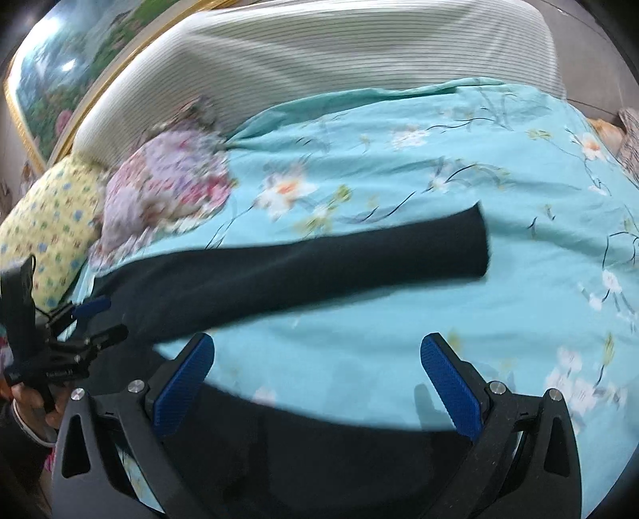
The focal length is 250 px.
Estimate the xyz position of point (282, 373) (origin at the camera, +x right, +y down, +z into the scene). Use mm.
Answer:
(-29, 87, 181)

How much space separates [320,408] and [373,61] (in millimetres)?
524

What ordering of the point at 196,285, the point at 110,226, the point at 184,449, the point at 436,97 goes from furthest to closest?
1. the point at 110,226
2. the point at 436,97
3. the point at 196,285
4. the point at 184,449

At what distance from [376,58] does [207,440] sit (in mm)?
596

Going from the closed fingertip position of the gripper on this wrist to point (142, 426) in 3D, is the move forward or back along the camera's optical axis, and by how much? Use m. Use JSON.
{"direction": "back", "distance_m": 0.085}

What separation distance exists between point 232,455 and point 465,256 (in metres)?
0.235

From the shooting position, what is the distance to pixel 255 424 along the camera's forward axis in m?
0.146

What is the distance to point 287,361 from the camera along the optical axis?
0.186 m

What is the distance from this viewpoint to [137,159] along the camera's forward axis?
0.410 metres

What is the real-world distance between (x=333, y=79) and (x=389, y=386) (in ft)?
1.595

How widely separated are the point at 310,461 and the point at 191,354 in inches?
3.96

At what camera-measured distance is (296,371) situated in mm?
177

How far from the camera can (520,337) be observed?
123mm

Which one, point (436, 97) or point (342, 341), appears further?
point (436, 97)

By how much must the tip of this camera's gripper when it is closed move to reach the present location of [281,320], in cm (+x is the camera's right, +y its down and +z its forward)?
(-3.4, 1.4, 8.4)

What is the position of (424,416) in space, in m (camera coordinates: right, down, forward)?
(0.065, 0.093, 0.118)

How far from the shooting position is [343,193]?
0.284 m

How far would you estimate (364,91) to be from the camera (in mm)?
371

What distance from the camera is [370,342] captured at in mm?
169

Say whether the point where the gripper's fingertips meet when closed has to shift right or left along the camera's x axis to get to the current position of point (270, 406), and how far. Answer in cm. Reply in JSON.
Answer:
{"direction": "left", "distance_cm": 3.7}

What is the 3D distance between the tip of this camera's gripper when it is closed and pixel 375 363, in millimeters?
58

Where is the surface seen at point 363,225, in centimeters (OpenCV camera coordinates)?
(4.6, -3.9, 24.5)

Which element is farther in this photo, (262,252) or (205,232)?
(205,232)

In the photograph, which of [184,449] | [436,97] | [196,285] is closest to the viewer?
[184,449]

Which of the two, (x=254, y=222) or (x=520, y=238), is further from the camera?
(x=254, y=222)

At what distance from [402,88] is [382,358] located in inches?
18.07

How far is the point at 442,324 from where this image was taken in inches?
6.04
